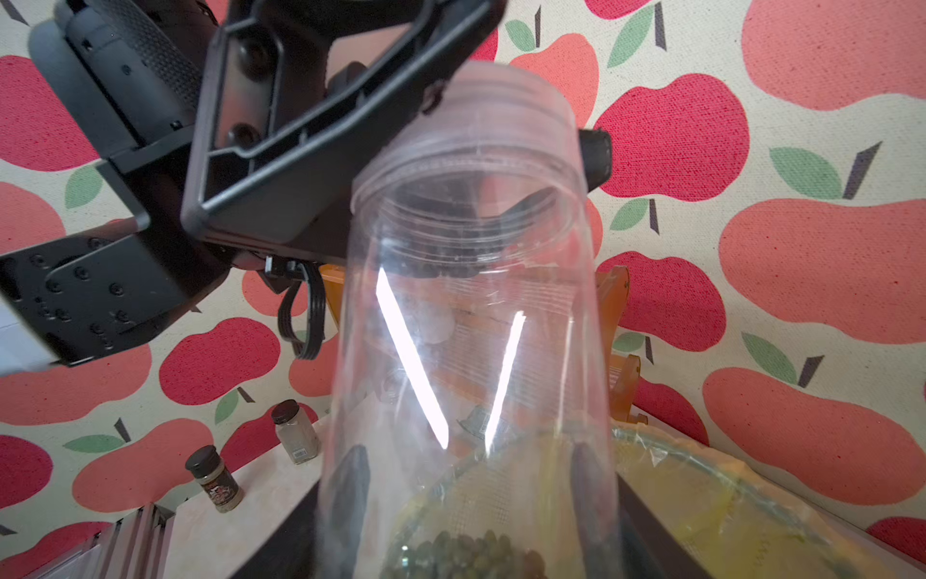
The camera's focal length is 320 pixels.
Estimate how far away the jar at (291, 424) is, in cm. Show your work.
Actual span ≈ 11.2 cm
Edge pixels: (281, 403), (309, 459)
Span in pixels = √((309 - 281)² + (459 - 403)²) = 63 px
Depth = focal length · actual span / span in pixels = 320 · 11.2 / 63 = 56.9 cm
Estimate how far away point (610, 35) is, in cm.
40.2
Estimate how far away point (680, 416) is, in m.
0.51
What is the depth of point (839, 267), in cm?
32.1
